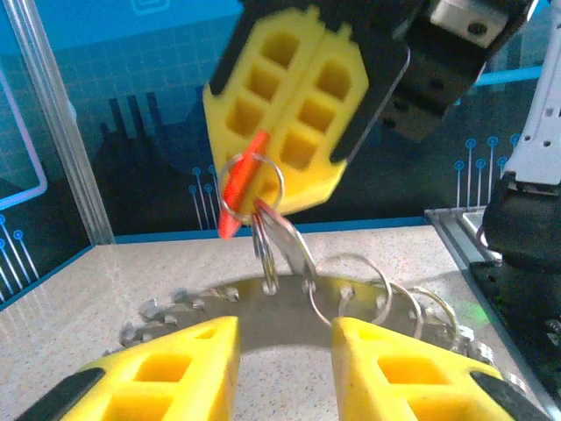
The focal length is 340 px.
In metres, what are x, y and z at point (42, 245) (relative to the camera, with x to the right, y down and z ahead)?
(-0.475, 0.070, 0.674)

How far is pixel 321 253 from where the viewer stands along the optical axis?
567 mm

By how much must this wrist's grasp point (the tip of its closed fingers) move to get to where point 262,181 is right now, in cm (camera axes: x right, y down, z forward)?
(-0.7, -4.3, 1.3)

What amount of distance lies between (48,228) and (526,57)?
0.929 meters

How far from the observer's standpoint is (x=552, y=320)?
13.46 inches

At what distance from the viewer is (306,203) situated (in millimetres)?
116

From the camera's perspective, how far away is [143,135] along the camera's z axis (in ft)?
2.345

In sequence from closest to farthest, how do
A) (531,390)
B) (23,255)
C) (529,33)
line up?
(531,390)
(529,33)
(23,255)

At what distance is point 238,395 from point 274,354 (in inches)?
2.32

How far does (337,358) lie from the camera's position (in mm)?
88

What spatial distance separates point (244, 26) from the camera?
103mm

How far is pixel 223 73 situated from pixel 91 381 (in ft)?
0.286

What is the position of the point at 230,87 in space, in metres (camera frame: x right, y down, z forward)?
(-0.016, -0.038, 0.105)

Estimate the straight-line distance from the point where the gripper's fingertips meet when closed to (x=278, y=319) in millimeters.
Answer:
7

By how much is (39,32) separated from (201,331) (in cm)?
82.2

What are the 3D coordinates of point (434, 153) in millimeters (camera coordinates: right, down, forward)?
(282, -103, 623)

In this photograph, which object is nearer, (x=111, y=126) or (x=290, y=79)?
(x=290, y=79)

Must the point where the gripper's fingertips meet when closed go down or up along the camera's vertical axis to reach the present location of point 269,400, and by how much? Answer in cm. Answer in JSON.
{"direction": "down", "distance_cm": 14.3}

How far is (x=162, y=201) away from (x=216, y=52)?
336mm

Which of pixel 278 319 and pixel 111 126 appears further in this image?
pixel 111 126

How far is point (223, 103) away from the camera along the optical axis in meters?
0.106

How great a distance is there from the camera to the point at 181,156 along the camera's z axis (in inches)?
28.23

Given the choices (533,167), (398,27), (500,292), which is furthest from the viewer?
(500,292)

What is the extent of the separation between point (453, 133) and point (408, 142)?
0.252ft

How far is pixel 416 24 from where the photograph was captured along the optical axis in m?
0.121

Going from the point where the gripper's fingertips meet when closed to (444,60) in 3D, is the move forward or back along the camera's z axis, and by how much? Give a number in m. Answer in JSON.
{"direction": "forward", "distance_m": 0.027}

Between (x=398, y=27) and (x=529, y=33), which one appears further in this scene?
(x=529, y=33)
